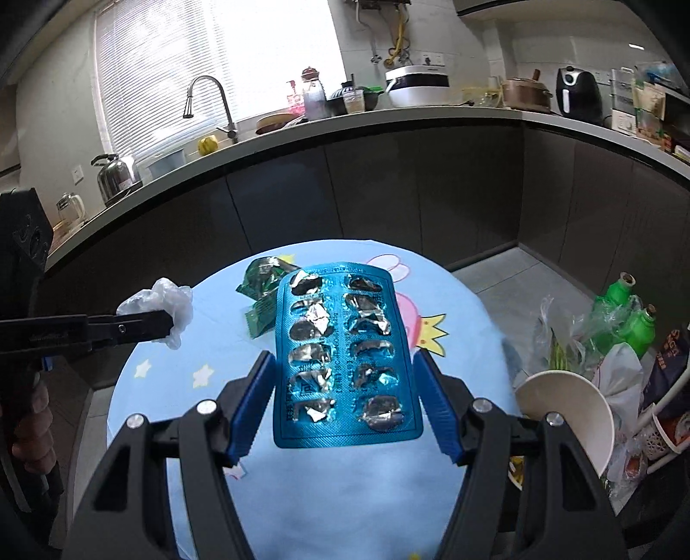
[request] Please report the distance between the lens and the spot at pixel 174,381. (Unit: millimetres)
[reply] 294 mm.
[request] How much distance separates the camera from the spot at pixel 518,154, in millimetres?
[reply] 1009 mm.
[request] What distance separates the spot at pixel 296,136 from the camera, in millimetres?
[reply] 748 mm.
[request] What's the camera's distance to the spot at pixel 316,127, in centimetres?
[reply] 74.9 cm.
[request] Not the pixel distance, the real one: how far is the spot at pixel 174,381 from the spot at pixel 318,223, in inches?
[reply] 29.3 in.
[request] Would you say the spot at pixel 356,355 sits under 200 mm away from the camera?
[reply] Yes.
